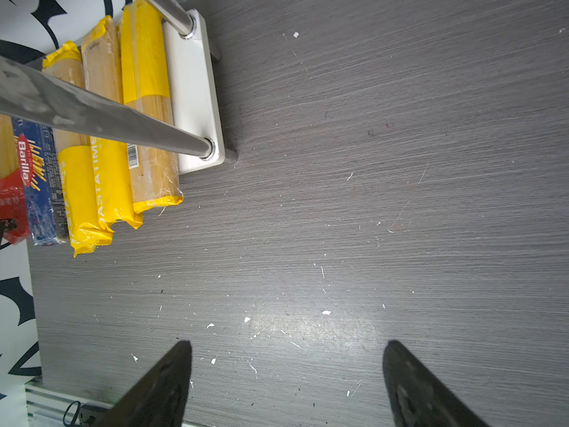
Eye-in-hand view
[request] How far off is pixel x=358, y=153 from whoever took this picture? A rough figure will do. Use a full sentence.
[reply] The estimated depth of pixel x=358, y=153 from the camera is 34 cm.
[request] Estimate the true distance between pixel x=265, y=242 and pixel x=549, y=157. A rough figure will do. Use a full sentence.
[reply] Going straight from pixel x=265, y=242 to pixel x=549, y=157 covers 37 cm.
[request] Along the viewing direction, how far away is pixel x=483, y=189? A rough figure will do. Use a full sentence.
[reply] The depth of pixel x=483, y=189 is 29 cm.
